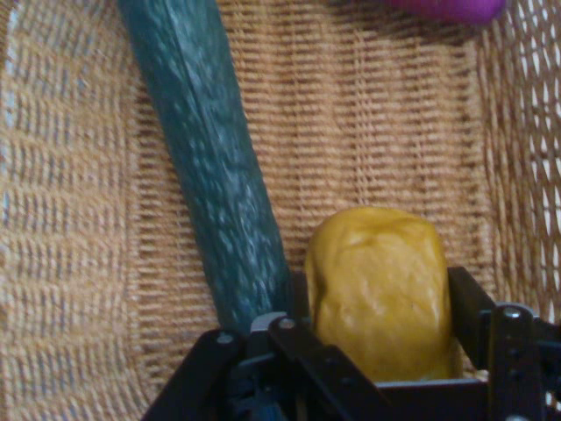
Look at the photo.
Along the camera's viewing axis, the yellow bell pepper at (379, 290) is 17 centimeters out.
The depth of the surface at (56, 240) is 24 centimeters.
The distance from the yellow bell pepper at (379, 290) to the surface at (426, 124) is 10 centimeters.
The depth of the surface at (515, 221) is 22 centimeters.
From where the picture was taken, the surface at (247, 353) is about 13 centimeters away.
